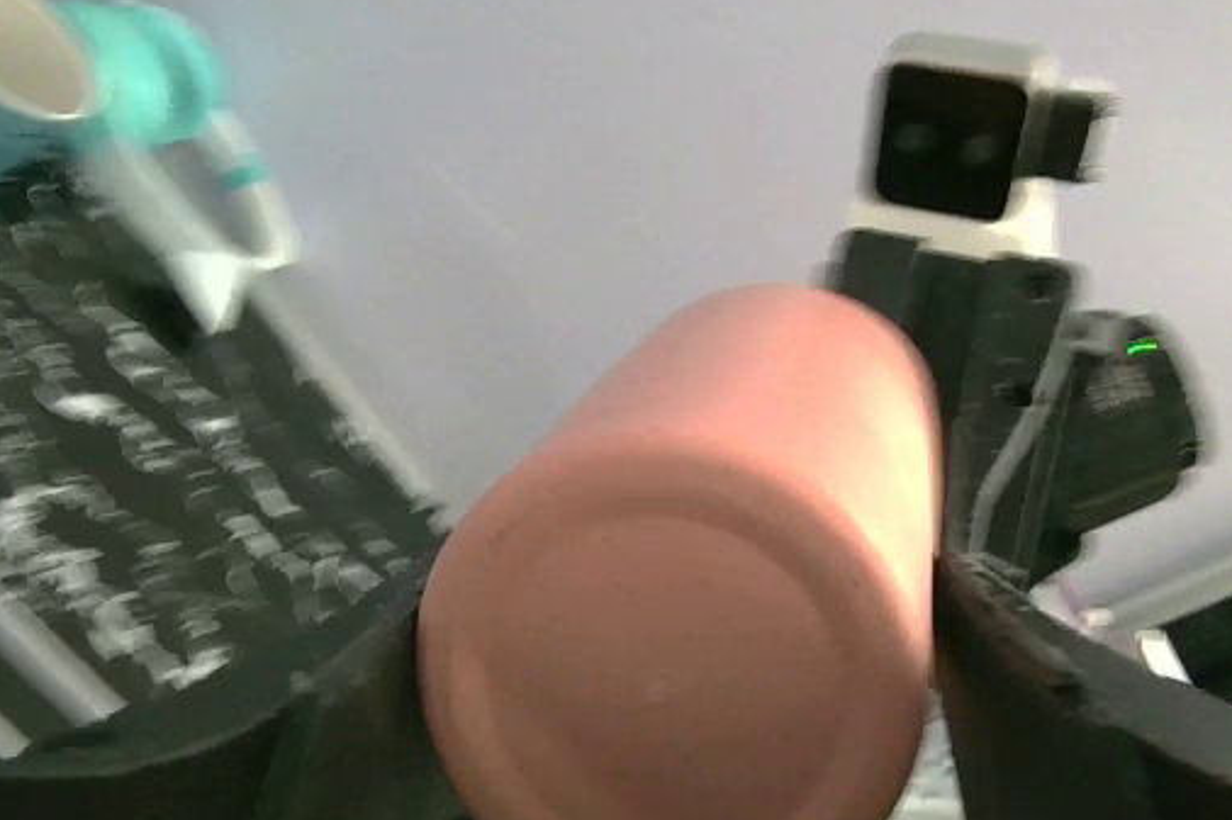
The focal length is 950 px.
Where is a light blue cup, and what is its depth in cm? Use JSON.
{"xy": [18, 83], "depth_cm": 40.5}
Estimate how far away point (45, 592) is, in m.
0.411
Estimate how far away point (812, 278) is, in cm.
70.0
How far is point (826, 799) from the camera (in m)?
0.107
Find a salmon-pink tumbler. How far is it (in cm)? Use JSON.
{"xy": [678, 616], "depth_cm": 10.4}
